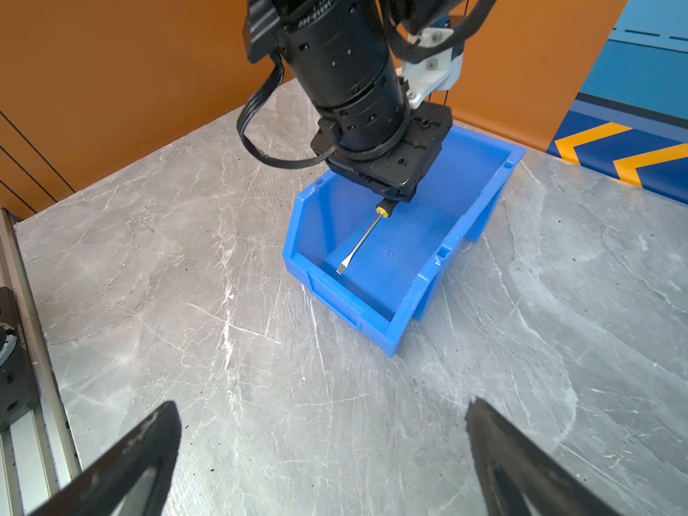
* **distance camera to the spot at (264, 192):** 473mm
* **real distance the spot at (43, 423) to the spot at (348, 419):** 319mm
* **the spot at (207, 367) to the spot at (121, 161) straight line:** 522mm
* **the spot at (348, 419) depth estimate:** 281mm
